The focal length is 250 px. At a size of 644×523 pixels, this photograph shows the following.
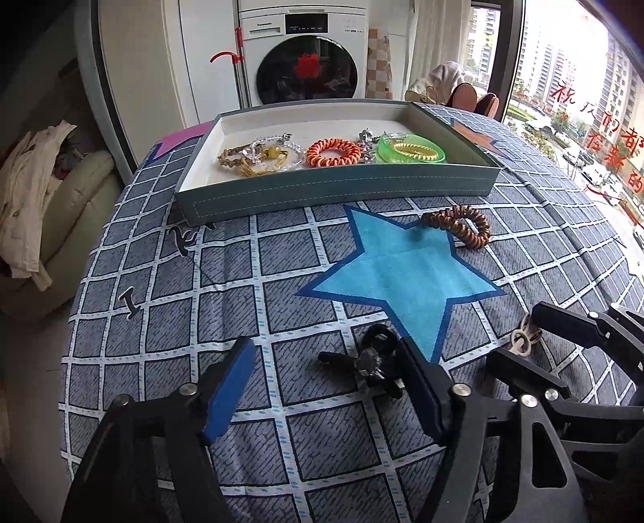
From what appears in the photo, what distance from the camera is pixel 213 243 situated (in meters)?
0.168

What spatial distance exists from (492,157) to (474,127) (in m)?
0.159

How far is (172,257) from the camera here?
163mm

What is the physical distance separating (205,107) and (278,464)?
4.372 feet

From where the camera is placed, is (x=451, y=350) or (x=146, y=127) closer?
(x=451, y=350)

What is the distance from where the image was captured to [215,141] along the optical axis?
0.252 meters

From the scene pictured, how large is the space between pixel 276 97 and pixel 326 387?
4.107 feet

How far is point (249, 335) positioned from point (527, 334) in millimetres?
174

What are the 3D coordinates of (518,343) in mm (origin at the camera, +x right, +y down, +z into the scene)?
(120, 43, 116)

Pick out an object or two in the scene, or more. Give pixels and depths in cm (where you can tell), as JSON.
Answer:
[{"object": "black hair clip", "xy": [370, 360], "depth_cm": 10.2}, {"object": "washing machine", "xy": [305, 60]}, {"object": "brown coil hair tie", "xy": [459, 225]}, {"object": "grey tray", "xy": [334, 196], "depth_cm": 18.6}]

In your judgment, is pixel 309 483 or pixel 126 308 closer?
pixel 309 483

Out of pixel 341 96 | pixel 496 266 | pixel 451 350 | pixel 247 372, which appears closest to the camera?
pixel 247 372

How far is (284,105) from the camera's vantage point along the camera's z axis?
28.3cm

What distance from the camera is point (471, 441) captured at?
4.8 centimetres

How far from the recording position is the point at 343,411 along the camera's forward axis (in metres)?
0.104

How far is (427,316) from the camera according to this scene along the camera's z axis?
133 millimetres

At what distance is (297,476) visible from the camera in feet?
0.279

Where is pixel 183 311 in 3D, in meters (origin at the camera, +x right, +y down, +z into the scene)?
(-0.089, 0.023, 0.137)
